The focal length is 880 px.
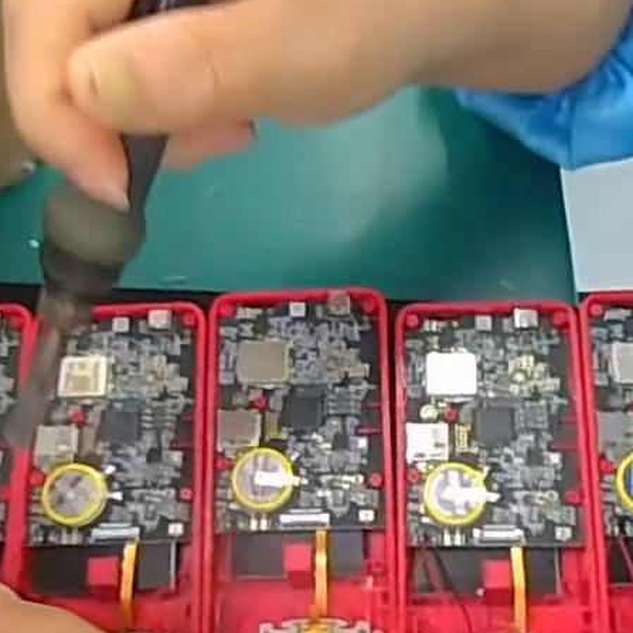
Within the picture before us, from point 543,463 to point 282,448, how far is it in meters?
0.09

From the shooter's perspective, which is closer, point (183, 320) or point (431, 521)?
point (431, 521)

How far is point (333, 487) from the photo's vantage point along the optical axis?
0.951 feet

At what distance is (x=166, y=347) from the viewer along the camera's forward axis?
312 mm

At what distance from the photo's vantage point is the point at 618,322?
30.1 cm

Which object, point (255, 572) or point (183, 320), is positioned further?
point (183, 320)

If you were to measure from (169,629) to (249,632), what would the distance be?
1.04 inches

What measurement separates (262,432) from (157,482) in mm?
39

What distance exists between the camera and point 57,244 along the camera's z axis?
0.663 feet

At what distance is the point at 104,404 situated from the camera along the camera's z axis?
0.31 metres

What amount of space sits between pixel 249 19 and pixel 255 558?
175 mm

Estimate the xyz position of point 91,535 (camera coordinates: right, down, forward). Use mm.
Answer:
(-75, 73, 291)

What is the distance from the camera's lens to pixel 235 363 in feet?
1.00

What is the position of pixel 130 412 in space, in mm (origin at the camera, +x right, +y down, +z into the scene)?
(-64, 34, 305)

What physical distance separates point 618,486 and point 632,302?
6.5 centimetres

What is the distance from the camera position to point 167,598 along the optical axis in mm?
285

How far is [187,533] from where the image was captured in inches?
11.42

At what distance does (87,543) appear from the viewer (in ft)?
0.95

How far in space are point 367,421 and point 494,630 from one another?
7.9 cm

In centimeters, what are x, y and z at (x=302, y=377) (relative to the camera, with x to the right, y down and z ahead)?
(-0.5, 2.1, 30.3)
